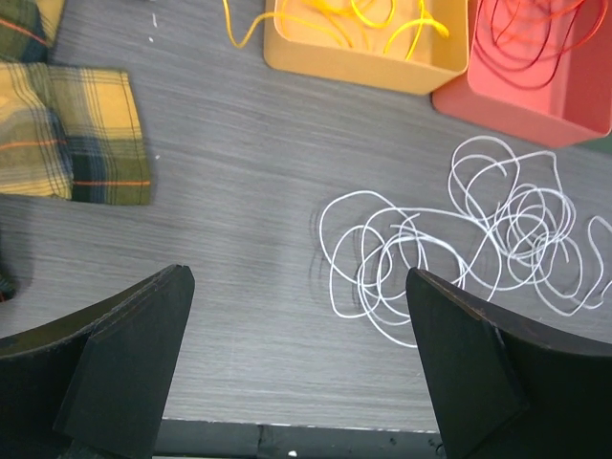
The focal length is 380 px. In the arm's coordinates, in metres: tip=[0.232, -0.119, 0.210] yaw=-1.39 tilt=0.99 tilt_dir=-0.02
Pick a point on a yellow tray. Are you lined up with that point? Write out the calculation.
Yellow tray: at (307, 52)
Where the gripper would land, going straight down: (236, 270)
Offset right in the picture ≈ 0.049 m
Offset up in the picture ≈ 0.181 m
Picture right, in the arm's axes = (cos(yaw), sin(yaw)) = (cos(-1.39), sin(-1.39)) = (0.180, -0.984)
Picture up, in the arm's axes = (-sin(yaw), cos(yaw)) = (0.984, 0.180)
Move = offset right × picture right + offset up × picture up = 0.049 × (0.180, -0.984) + 0.181 × (0.984, 0.180) = (0.187, -0.016) m
New position = tip + move = (0.232, -0.119) + (0.187, -0.016) = (0.419, -0.135) m
Distance to move = √(0.187² + (-0.016)²) = 0.188 m
Lined up (within 0.02 m)? 0.188 ≥ 0.02, so no
